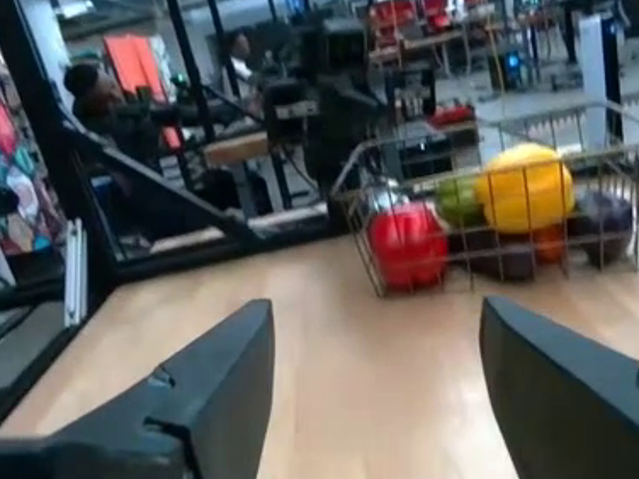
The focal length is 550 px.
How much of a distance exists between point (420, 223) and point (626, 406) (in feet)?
1.643

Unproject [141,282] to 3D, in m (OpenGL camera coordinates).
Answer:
(-0.256, -0.062, -0.802)

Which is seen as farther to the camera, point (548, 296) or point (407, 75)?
point (407, 75)

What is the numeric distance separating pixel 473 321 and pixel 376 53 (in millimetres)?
328

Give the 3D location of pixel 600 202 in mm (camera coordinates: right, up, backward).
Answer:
(262, 34, -512)

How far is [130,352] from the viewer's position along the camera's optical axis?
584mm

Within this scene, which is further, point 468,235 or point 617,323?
point 468,235

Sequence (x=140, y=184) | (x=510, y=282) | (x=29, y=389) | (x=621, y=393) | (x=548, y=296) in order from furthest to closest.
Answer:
(x=140, y=184) > (x=29, y=389) > (x=510, y=282) > (x=548, y=296) > (x=621, y=393)

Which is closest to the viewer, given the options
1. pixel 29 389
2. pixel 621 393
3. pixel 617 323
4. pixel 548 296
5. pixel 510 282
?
pixel 621 393

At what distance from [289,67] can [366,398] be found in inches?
15.29

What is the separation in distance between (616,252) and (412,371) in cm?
24.0

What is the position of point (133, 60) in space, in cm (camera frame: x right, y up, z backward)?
(-113.7, 109.7, -338.6)

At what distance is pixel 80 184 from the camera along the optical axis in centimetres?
76.3

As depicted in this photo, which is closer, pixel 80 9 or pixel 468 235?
pixel 468 235

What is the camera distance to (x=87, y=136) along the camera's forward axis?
74.9 centimetres

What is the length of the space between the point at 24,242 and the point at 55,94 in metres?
3.630

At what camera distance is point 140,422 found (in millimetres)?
62

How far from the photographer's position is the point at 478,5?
4573 mm

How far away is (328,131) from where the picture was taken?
0.585 metres

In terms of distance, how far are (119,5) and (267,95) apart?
4.732 meters

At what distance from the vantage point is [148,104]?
2.675 meters

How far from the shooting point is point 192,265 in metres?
0.813

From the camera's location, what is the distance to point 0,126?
377.7cm
